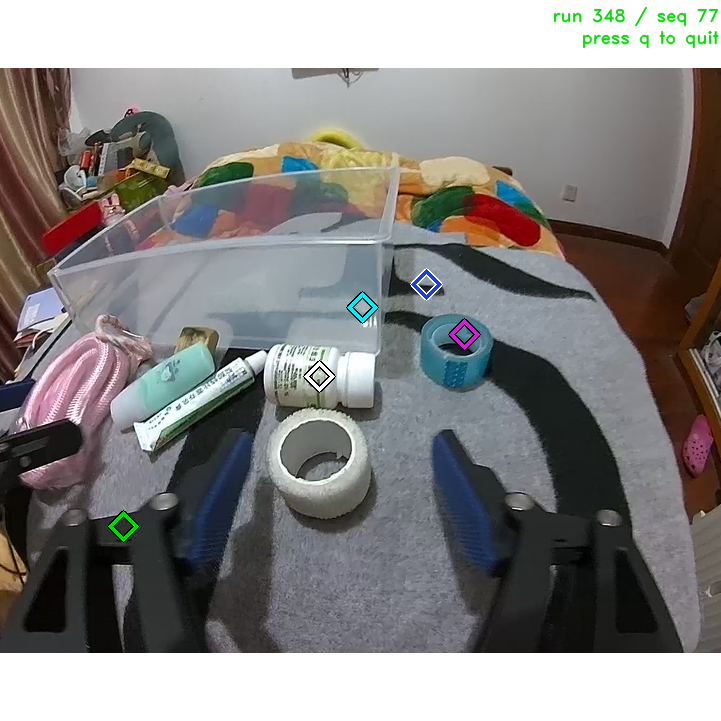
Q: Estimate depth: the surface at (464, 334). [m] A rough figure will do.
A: ~0.18 metres
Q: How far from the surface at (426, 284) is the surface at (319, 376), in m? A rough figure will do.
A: ~0.13 metres
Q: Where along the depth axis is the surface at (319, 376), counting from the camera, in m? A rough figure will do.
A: ~0.14 metres
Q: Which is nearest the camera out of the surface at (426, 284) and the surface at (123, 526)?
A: the surface at (123, 526)
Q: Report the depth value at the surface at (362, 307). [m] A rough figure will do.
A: ~0.16 metres
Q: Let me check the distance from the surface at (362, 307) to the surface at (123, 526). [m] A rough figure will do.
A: ~0.14 metres
